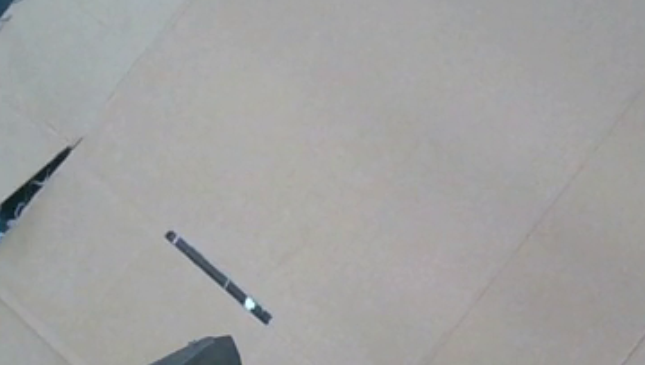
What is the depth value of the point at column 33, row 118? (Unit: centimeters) Roughly 37.2 cm.
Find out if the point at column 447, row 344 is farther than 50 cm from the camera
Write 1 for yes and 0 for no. 0
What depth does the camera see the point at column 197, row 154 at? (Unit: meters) Roughly 0.345 m.
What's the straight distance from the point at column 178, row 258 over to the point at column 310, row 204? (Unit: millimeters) Roughly 60 mm.
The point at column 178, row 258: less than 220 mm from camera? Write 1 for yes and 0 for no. 0
